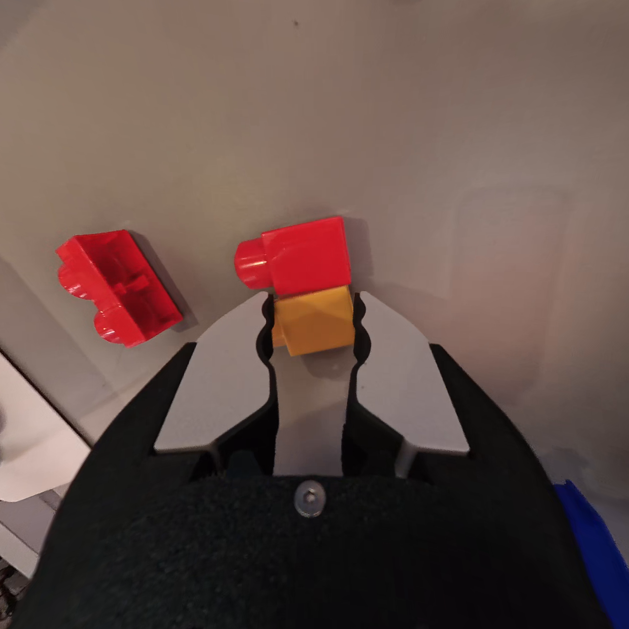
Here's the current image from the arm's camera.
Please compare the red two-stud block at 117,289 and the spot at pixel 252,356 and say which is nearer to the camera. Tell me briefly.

That's the spot at pixel 252,356.

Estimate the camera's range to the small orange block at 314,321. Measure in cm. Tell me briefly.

13.3 centimeters or so.

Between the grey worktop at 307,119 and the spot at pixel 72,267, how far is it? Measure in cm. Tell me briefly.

Just about 14.5 centimeters.

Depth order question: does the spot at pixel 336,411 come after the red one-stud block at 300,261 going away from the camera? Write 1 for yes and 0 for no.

1

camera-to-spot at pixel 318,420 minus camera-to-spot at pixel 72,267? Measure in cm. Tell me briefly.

I'd say 5.6 centimeters.

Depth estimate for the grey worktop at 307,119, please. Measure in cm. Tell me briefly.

That's 13.2 centimeters.

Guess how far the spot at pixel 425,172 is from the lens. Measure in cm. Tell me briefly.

The camera is 13.3 centimeters from the spot at pixel 425,172.

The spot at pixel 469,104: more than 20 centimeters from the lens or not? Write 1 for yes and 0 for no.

0

